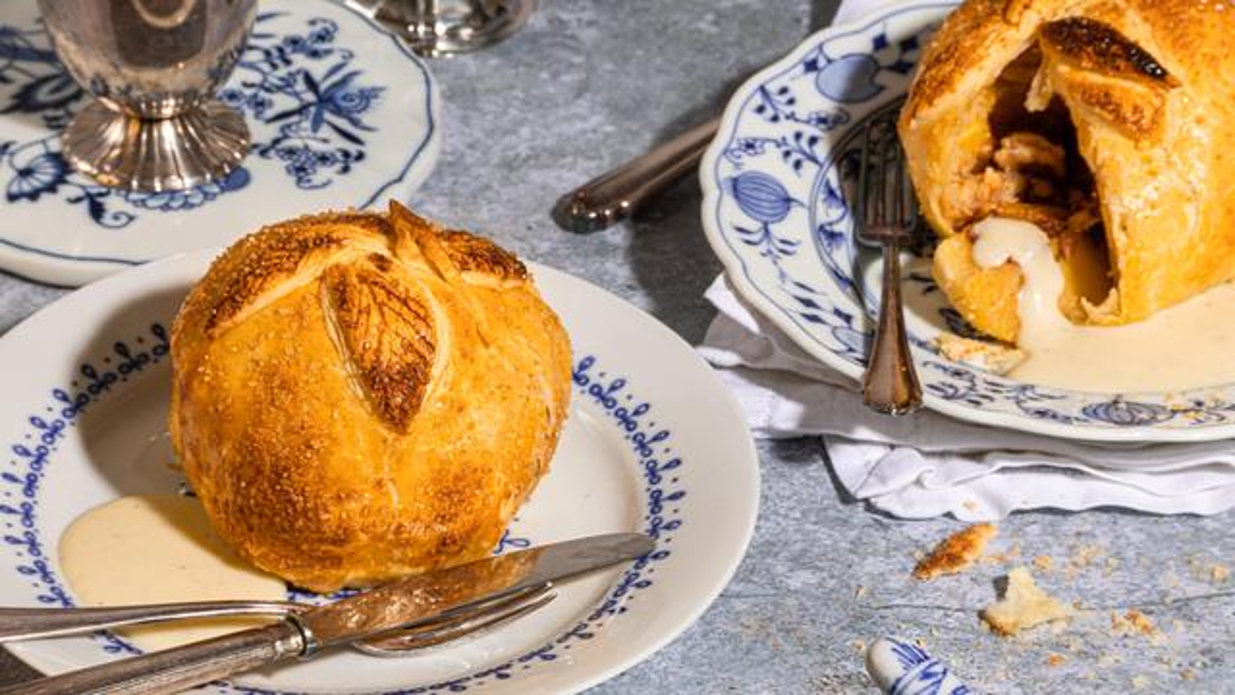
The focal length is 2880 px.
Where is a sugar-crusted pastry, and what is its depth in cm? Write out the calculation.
Pixel: (367, 394)
Edge pixels: (174, 433), (568, 356)
Size in the image = sqrt((568 - 174)^2 + (433 - 356)^2) = 401 px
True size: about 9.6 cm
Distance = focal length * true size / size in the image = 2880 * 9.6 / 401 = 68.9 cm
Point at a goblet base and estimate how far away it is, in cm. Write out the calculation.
Pixel: (157, 147)
Edge pixels: (64, 149), (247, 143)
Size in the image = sqrt((247 - 64)^2 + (149 - 143)^2) = 183 px
True size: about 5.8 cm
Distance = focal length * true size / size in the image = 2880 * 5.8 / 183 = 91.3 cm
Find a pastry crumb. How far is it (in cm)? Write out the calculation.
Pixel: (1023, 607)
Edge pixels: (983, 612), (1068, 605)
Size in the image = sqrt((1068 - 983)^2 + (612 - 605)^2) = 85 px
True size: about 2.2 cm
Distance = focal length * true size / size in the image = 2880 * 2.2 / 85 = 74.5 cm
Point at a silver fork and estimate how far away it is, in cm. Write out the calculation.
Pixel: (888, 236)
Edge pixels: (877, 120), (896, 414)
Size in the image = sqrt((896 - 877)^2 + (414 - 120)^2) = 295 px
True size: about 8.6 cm
Distance = focal length * true size / size in the image = 2880 * 8.6 / 295 = 84.0 cm
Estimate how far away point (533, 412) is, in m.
0.706
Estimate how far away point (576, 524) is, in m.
0.729
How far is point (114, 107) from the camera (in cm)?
91.1
